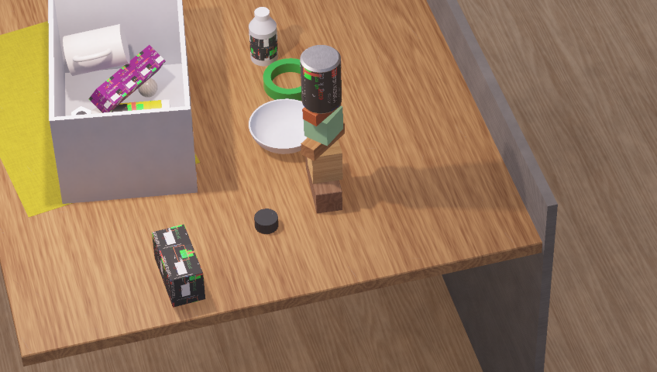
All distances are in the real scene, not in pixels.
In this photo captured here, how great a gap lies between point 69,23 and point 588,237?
4.592 ft

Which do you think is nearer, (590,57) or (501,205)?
(501,205)

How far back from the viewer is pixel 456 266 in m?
3.899

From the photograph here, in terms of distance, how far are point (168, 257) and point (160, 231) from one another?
69mm

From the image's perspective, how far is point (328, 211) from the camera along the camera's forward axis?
3983 millimetres

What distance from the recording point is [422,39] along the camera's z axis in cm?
433.0

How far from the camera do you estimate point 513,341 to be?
4289 mm

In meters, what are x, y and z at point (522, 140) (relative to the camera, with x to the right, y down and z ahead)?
(0.367, -0.086, 3.959)

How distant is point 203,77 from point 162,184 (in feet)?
1.120

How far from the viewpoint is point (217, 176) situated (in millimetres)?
4060

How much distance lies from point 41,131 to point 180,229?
0.459 meters

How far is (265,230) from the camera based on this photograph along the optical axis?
394.2cm

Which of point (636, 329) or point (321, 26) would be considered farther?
point (636, 329)

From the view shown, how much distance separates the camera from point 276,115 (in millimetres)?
4151

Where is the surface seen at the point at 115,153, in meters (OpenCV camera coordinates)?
(-0.400, -0.062, 3.933)

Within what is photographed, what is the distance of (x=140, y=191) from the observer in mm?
4010

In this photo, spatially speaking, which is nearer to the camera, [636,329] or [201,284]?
[201,284]
